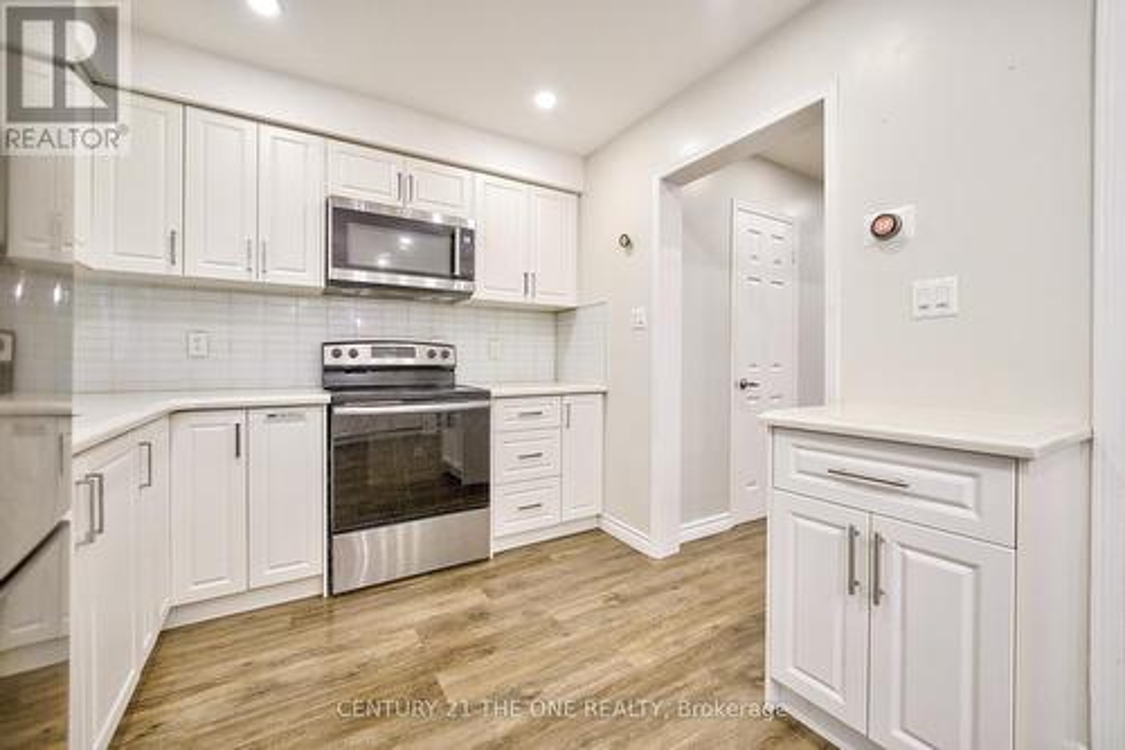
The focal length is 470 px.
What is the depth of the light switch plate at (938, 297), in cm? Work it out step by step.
Endpoints: (911, 299), (959, 299)
Actual size ≈ 15.0 cm
Apparent size = 959 - 911 = 48 px
Depth = focal length · actual size / apparent size = 470 · 15.0 / 48 = 146.9 cm
